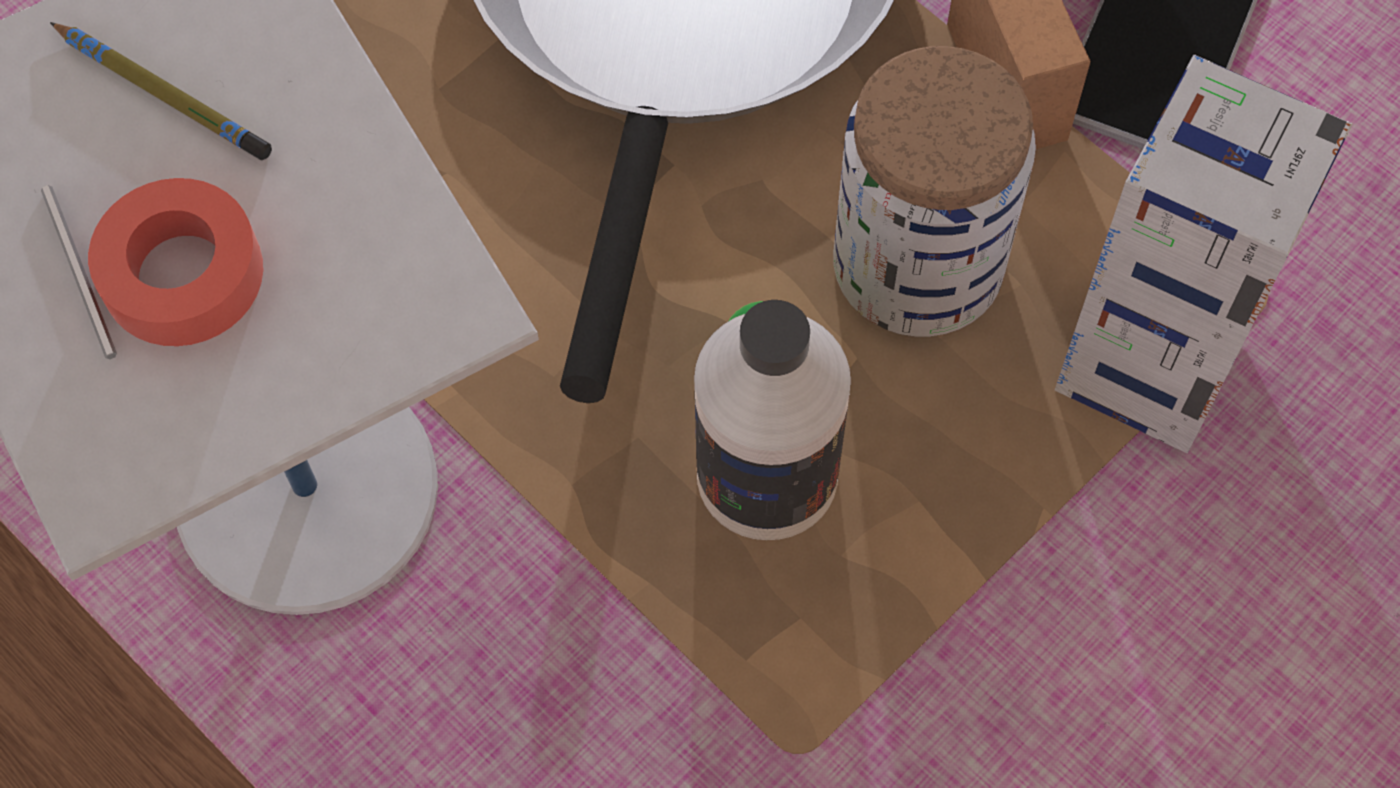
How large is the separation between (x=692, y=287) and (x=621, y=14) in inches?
6.66

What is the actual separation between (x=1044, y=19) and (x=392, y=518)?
40.7 cm

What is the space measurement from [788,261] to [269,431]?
1.318ft

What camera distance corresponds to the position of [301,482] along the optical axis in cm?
101.7

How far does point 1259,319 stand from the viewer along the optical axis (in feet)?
3.538

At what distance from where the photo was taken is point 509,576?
1.024 metres

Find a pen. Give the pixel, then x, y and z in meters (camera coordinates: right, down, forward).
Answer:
(165, 91), at (-0.202, -0.114, 0.804)

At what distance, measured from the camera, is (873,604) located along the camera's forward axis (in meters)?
1.014

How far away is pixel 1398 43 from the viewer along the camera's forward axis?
1.147 meters

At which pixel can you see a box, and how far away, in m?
[1029,55], 1.054 m

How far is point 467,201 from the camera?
1109 mm

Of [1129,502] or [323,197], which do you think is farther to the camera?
[1129,502]

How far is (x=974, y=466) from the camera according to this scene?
1044 mm

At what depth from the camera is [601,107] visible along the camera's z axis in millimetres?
1132

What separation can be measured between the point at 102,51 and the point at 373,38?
1.148ft

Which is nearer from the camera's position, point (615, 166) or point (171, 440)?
point (171, 440)

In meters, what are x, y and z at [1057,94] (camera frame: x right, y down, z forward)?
(0.180, -0.151, 1.072)

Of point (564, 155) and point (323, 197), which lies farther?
point (564, 155)

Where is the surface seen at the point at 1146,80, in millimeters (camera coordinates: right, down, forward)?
(237, -166, 1129)
